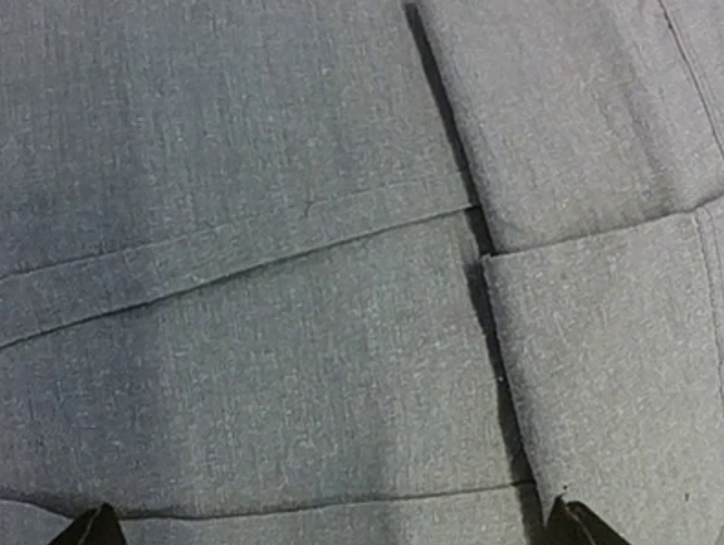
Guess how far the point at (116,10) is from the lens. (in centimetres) 14.4
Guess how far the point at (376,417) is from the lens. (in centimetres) 16.0
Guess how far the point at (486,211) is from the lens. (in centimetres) 17.1
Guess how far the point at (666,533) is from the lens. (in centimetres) 17.2
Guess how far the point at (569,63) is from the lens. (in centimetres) 19.0
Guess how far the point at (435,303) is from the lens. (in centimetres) 16.9
